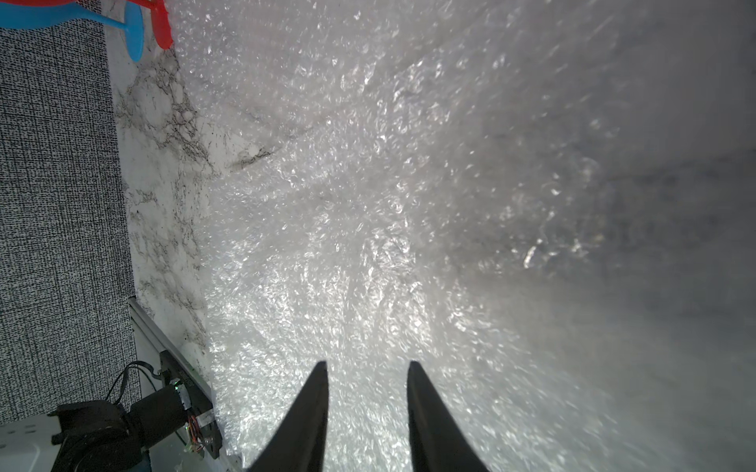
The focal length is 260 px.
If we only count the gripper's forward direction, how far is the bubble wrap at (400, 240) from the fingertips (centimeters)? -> Approximately 7.8 centimeters.
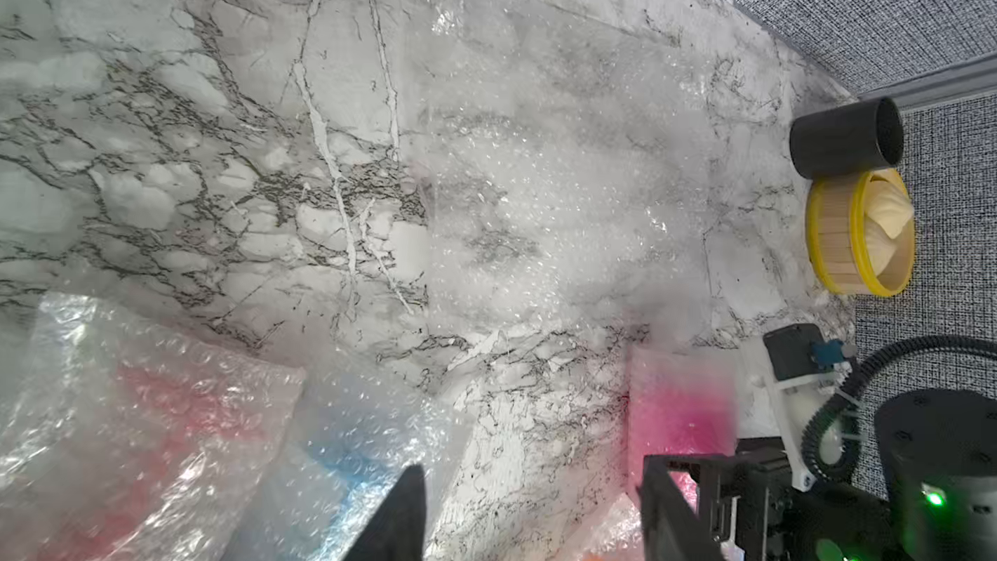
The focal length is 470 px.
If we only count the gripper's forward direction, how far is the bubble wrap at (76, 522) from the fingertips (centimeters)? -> Approximately 4.8 centimeters.
